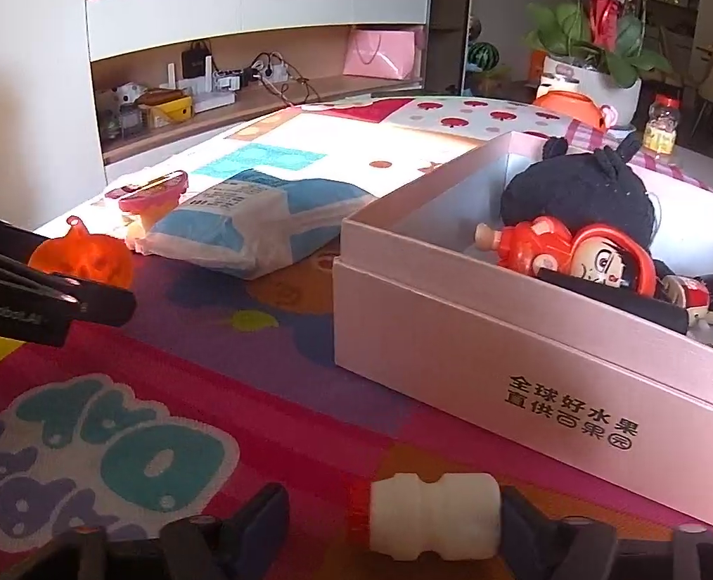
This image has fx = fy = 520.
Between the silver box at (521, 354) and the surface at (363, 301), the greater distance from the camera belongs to the surface at (363, 301).
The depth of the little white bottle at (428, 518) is 129 mm.
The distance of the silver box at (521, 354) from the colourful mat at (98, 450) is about 160 mm.
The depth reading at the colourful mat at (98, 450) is 178 mm.
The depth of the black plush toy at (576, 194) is 257 mm.
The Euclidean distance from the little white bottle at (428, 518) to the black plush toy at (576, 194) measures 196 mm.
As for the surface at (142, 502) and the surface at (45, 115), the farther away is the surface at (45, 115).
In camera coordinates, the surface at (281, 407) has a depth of 202 mm.
